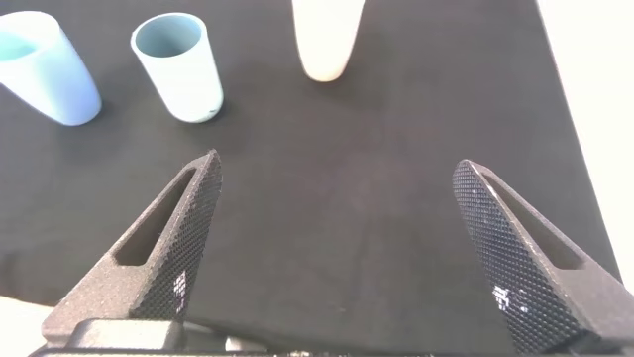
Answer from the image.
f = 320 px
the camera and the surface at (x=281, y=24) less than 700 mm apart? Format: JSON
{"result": true}
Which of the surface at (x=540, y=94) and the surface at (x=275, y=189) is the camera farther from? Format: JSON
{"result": "surface at (x=540, y=94)"}
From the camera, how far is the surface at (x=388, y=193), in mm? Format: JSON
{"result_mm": 347}
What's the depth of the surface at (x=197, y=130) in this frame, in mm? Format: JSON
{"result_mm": 383}
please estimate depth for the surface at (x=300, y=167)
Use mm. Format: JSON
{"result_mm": 361}
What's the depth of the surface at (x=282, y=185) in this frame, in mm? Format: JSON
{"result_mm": 348}
